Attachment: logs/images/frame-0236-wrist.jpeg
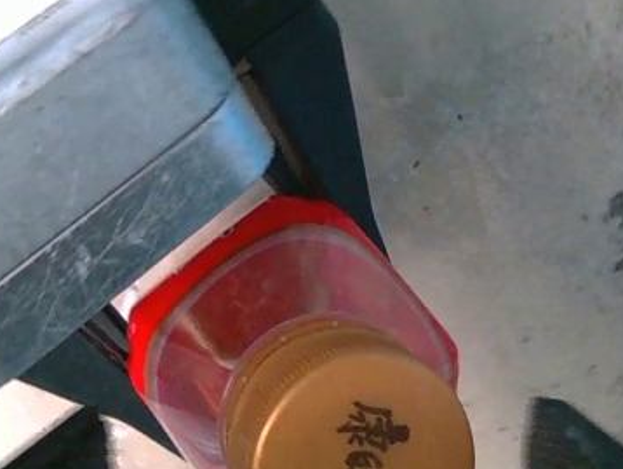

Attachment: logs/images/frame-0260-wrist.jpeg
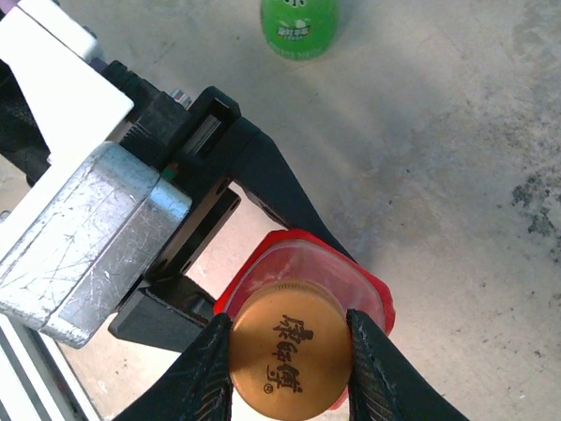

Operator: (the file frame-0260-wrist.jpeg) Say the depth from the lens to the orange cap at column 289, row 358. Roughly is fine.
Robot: About 85 millimetres
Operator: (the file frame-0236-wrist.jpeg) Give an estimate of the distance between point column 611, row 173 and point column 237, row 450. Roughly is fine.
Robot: About 295 millimetres
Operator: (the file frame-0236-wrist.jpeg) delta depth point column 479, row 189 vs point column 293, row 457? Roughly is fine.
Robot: About 239 millimetres
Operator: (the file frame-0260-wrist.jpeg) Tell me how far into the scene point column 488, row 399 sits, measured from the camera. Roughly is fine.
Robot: About 273 millimetres
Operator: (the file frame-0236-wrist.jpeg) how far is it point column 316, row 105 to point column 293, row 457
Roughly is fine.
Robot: About 75 millimetres
